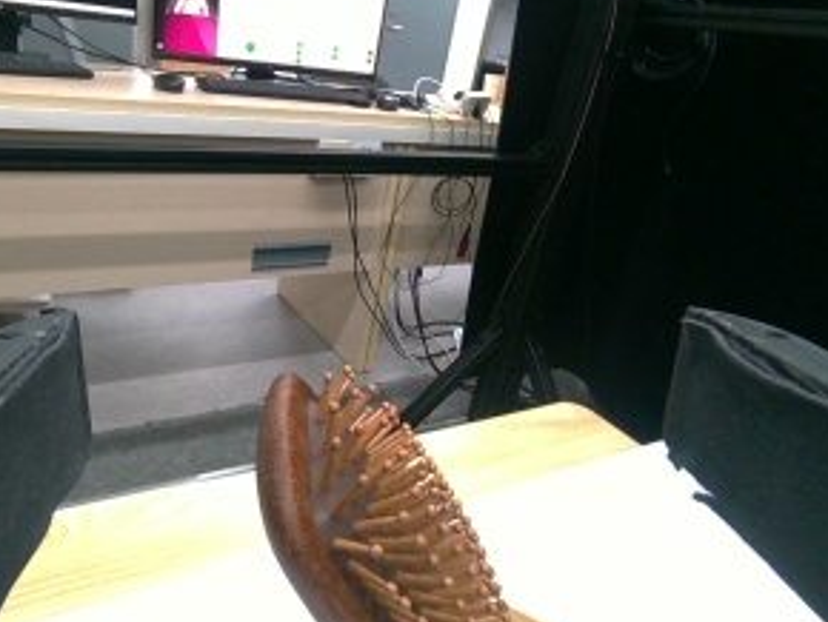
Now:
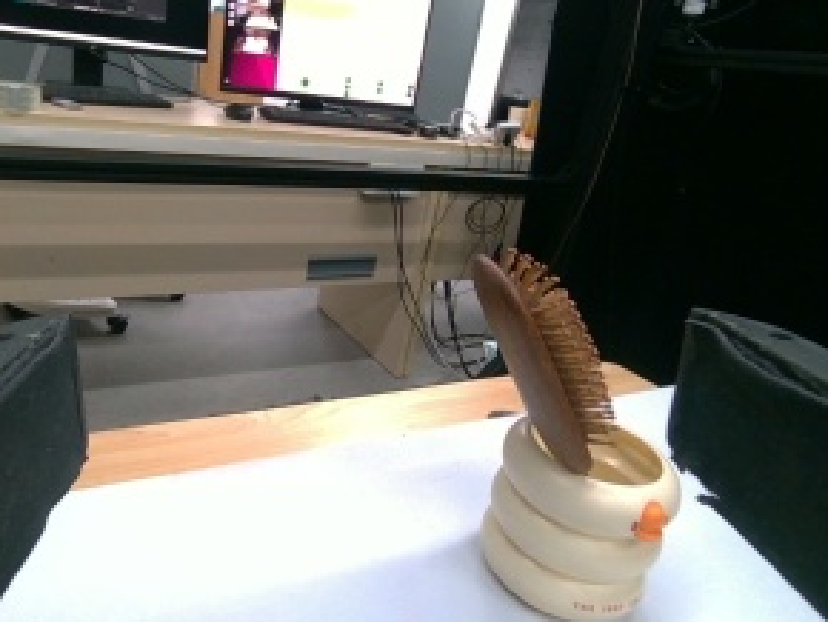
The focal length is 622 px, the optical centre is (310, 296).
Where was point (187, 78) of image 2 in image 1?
[121, 43]
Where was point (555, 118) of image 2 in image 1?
[523, 89]
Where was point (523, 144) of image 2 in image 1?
[496, 116]
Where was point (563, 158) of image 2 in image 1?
[535, 134]
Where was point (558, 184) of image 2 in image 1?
[528, 163]
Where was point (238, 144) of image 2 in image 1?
[164, 119]
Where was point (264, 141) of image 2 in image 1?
[191, 115]
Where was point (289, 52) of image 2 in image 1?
[231, 13]
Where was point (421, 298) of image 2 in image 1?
[381, 287]
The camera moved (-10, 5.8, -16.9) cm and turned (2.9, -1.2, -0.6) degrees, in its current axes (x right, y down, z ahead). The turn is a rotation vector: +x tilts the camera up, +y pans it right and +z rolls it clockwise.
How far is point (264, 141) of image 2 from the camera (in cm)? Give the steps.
Same point in image 1: (191, 115)
Lens distortion: small
With the camera's turn undone = (191, 115) rotated by (-2.9, 1.2, 0.6) degrees = (208, 148)
Shift in x = 208 − 264 = -56 px
Pixels from centre = 208 − 310 = -102 px
Depth = (focal length × move right − pixels from centre × move ahead) / shift = (622 × (-10) − (-102) × (-16.9)) / (-56) = (-6220 − 1723.8) / (-56) = -7943.8 / (-56) = 141.9 cm
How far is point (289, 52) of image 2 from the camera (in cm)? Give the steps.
Same point in image 1: (231, 13)
Lens distortion: small
With the camera's turn undone = (231, 13) rotated by (-2.9, 1.2, 0.6) degrees = (248, 50)
Shift in x = 248 − 289 = -41 px
Pixels from centre = 248 − 310 = -62 px
Depth = (focal length × move right − pixels from centre × move ahead) / shift = (622 × (-10) − (-62) × (-16.9)) / (-41) = (-6220 − 1047.8) / (-41) = -7267.8 / (-41) = 177.3 cm
